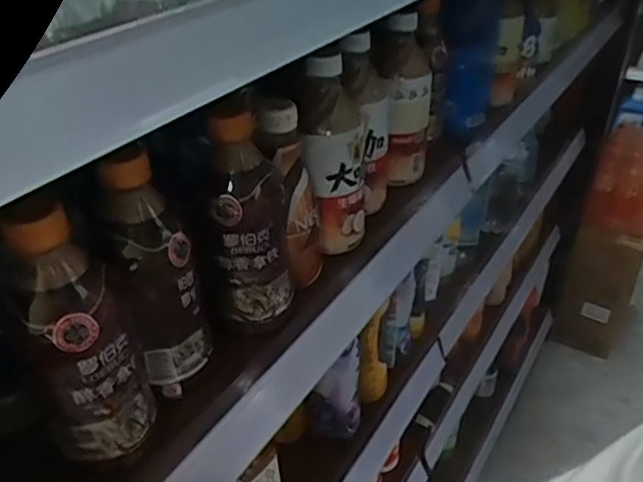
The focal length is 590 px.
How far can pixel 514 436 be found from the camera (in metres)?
1.607

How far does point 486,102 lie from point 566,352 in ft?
4.232

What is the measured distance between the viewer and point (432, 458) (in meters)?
1.298

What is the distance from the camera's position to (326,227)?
0.535 meters

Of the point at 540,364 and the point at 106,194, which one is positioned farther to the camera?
the point at 540,364

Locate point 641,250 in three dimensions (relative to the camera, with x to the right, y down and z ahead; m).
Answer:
(0.865, 0.026, 1.590)

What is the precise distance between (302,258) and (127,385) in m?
0.201

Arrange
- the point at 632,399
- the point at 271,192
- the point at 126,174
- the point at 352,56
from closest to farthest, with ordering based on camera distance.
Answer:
the point at 126,174
the point at 271,192
the point at 352,56
the point at 632,399

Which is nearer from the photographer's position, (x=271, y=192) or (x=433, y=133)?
(x=271, y=192)

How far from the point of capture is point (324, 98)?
49.1 cm

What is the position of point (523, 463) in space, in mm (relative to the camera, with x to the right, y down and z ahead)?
(531, 585, 1543)

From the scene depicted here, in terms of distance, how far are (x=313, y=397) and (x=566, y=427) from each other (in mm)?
1219

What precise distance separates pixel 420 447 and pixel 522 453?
65.9 centimetres

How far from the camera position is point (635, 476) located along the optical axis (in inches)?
9.26

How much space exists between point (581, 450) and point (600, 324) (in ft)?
1.237

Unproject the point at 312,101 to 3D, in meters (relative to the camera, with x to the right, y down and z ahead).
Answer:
(-0.008, -0.118, 0.497)

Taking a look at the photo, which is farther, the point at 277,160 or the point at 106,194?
the point at 277,160

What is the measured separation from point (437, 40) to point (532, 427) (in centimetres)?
131.0

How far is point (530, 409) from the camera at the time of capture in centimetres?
167.5

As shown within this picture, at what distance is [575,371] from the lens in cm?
175.7

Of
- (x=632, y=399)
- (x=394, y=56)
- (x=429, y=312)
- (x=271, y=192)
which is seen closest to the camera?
(x=271, y=192)

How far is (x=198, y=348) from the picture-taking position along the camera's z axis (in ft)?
1.326

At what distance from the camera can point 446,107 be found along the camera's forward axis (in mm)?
704
